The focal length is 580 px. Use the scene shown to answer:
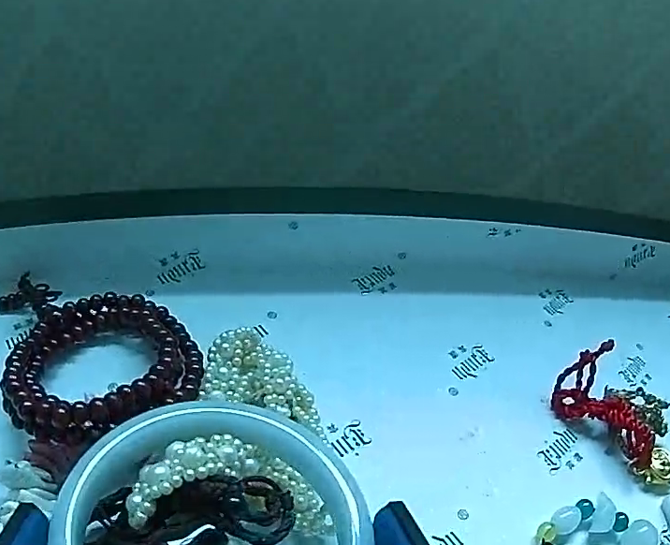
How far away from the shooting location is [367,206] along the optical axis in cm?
20.7

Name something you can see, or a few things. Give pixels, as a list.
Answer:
- dark bead bracelet (96, 373)

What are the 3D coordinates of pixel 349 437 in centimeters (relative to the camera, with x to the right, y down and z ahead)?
(0.5, 4.7, 16.1)

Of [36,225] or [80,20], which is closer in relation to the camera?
[36,225]

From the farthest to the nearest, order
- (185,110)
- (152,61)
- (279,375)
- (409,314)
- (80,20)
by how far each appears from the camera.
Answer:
(185,110) → (152,61) → (80,20) → (409,314) → (279,375)

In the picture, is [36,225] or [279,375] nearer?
[279,375]

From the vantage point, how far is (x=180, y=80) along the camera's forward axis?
0.339m

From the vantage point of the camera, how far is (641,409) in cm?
17.3

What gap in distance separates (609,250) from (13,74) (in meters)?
0.342

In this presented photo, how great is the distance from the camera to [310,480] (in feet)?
0.403

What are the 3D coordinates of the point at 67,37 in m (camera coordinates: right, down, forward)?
(-0.151, -0.149, 0.304)

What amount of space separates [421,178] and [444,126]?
43 millimetres

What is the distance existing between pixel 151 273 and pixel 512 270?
0.140 metres

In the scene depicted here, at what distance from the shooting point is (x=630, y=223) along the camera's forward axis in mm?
233

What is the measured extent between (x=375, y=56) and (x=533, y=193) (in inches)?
6.67

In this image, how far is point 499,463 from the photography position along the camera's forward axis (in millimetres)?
161

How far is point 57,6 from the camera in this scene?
290 millimetres

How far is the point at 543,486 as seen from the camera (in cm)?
15.7
